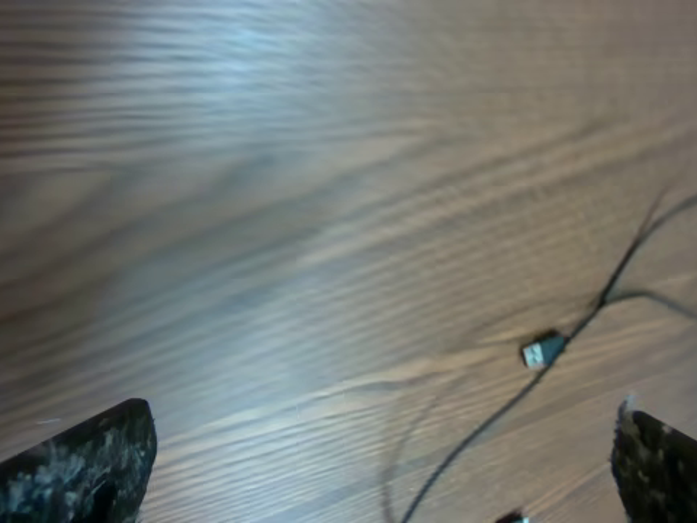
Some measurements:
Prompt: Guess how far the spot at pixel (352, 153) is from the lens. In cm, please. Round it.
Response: 20 cm

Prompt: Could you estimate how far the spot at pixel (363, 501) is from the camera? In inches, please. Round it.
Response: 11 in

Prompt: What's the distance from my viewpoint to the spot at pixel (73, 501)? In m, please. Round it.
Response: 0.08 m

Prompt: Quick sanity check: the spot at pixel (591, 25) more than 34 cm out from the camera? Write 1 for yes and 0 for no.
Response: 0

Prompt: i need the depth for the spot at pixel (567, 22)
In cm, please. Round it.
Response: 22 cm

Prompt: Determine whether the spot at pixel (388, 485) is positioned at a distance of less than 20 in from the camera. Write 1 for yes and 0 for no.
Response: 1

